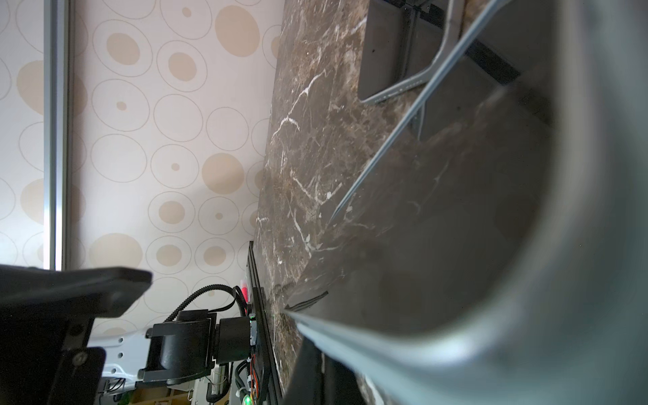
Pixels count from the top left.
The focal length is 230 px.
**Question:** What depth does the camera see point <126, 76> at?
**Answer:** 0.505 meters

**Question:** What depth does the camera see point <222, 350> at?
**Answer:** 0.347 meters

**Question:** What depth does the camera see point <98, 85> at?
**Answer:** 0.491 meters

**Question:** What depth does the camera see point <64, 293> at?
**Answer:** 0.089 meters

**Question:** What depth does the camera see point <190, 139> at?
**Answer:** 0.573 meters

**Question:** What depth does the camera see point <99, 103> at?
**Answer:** 0.497 meters

